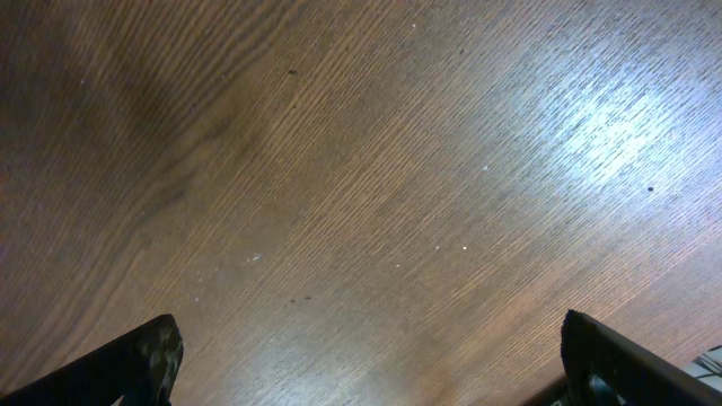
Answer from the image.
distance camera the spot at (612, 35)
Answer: 188 mm.
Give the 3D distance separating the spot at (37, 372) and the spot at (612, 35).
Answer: ~441 mm
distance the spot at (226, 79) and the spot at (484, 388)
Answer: About 293 mm, straight-line.
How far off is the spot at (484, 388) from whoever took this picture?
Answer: Roughly 293 mm from the viewpoint.
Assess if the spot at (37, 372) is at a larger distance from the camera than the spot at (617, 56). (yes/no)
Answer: Yes
